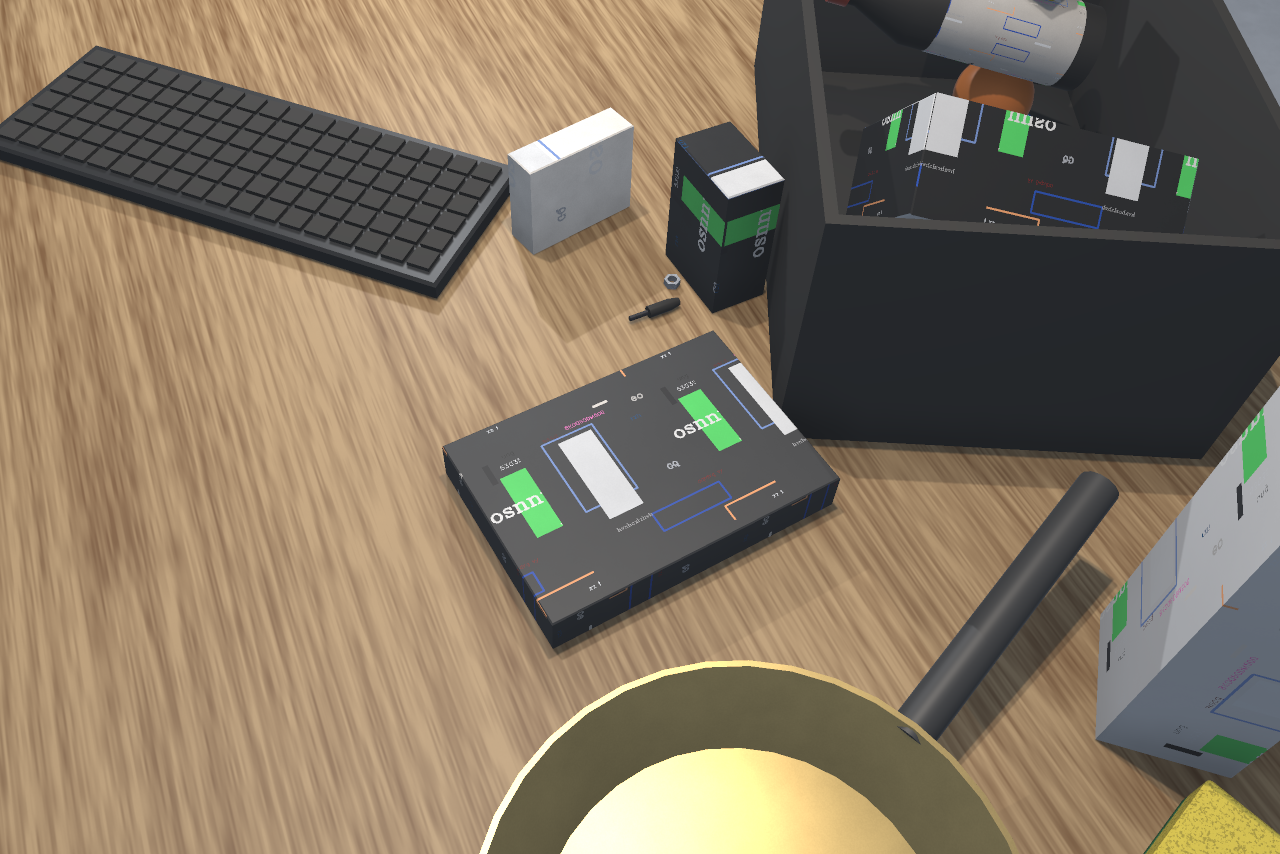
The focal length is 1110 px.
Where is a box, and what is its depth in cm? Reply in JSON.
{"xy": [1015, 171], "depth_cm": 59.2}
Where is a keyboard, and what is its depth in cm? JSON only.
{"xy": [260, 168], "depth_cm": 77.1}
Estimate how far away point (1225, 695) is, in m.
0.497
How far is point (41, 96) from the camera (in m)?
0.807
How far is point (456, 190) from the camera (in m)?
0.769
